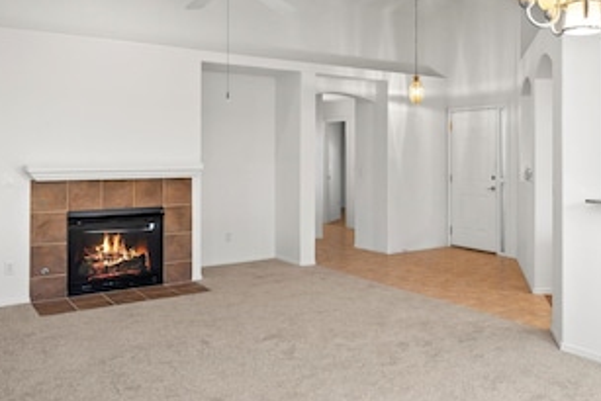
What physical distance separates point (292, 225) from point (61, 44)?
128 inches

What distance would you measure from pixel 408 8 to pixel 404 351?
551 centimetres

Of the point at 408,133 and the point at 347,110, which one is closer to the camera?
the point at 408,133

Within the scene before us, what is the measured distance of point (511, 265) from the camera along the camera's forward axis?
743 cm

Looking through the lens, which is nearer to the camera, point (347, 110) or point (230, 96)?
point (230, 96)

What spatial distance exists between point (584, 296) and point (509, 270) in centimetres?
302

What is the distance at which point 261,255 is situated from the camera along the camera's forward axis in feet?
26.7

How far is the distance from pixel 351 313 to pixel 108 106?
10.4 ft

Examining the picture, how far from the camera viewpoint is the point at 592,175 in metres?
4.03

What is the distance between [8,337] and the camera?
16.8ft

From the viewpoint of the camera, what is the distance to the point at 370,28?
8.17 m

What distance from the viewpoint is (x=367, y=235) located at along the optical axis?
8787 millimetres

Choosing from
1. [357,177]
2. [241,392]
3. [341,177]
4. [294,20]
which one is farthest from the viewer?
[341,177]

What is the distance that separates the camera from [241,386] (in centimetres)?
388

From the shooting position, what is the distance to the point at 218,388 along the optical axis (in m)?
3.86

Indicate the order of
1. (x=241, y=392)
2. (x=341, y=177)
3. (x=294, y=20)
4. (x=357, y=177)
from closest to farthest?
(x=241, y=392) → (x=294, y=20) → (x=357, y=177) → (x=341, y=177)

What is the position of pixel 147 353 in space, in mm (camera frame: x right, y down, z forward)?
(-1016, 1038, 4587)

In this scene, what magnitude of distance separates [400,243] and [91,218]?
4.00m

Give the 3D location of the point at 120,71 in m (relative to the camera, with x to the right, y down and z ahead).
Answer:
(-1.75, -1.31, 6.42)

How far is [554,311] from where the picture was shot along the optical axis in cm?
441

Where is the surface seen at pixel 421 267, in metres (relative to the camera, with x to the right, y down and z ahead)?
(1.50, 0.80, 7.43)

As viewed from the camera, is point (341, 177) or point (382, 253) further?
point (341, 177)

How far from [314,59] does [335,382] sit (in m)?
4.92
